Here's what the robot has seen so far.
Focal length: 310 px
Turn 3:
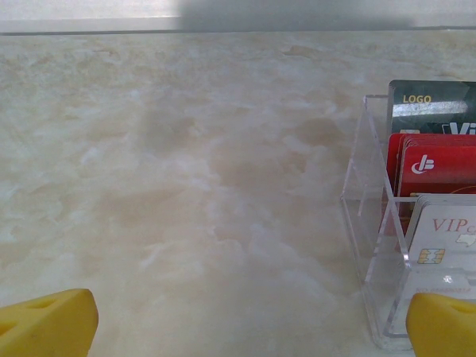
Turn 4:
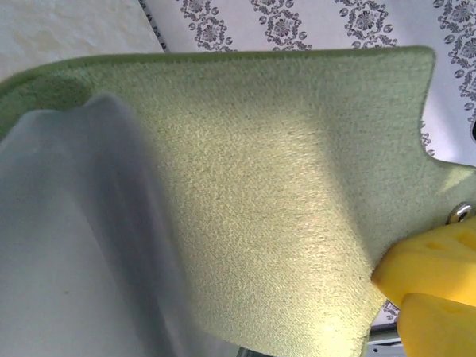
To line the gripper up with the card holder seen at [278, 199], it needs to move 7mm right.
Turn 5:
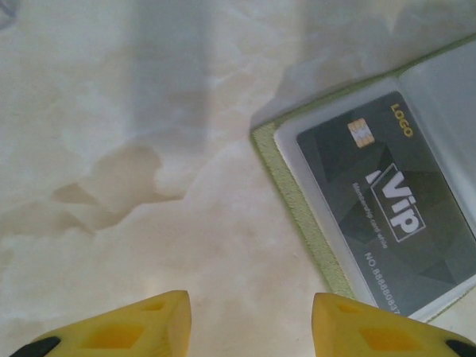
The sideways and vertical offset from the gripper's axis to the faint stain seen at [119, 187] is 50mm left and 22mm up.
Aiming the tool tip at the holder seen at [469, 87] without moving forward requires 107mm right and 52mm up.
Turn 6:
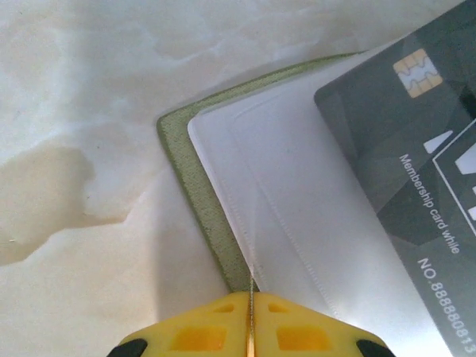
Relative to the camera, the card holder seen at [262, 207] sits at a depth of 97mm.
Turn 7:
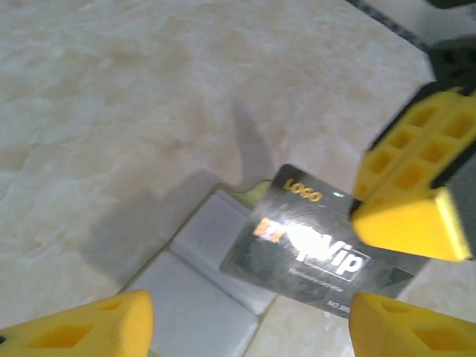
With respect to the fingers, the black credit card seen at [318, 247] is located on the right.
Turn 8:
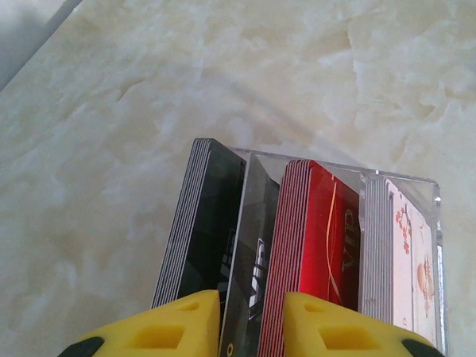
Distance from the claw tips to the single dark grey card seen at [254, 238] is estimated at 35mm.
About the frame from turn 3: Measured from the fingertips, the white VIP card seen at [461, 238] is 105mm away.
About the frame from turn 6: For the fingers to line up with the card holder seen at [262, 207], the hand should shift 3mm right.
